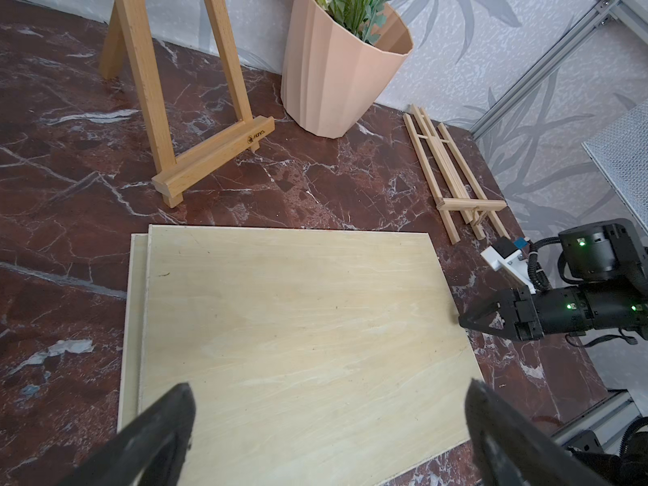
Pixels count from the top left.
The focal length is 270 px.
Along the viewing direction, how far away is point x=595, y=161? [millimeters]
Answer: 553
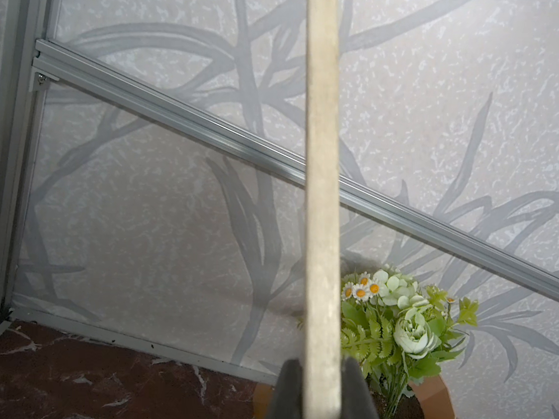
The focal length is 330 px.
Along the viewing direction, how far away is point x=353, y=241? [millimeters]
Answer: 558
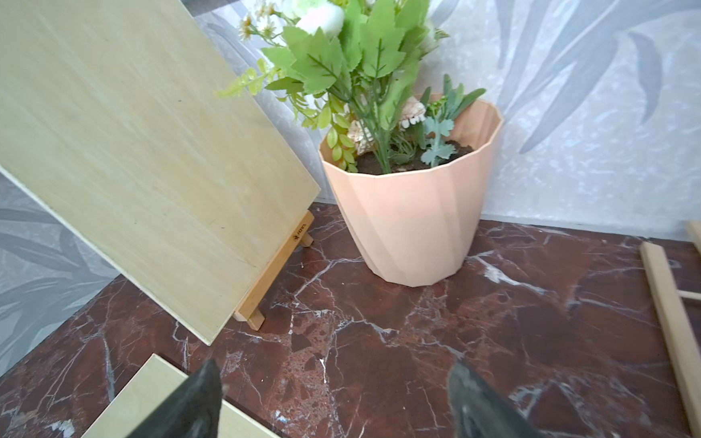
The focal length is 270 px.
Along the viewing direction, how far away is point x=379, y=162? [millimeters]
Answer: 313
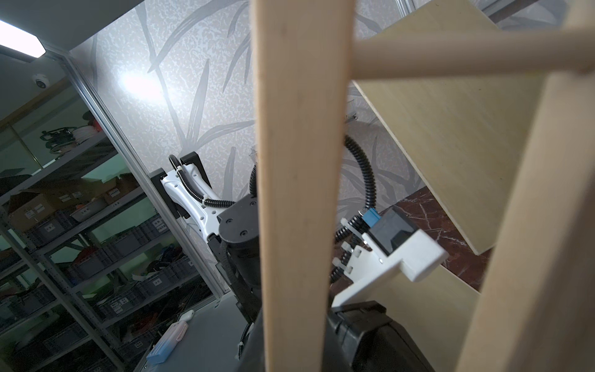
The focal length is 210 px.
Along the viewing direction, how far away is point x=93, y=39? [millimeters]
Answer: 653
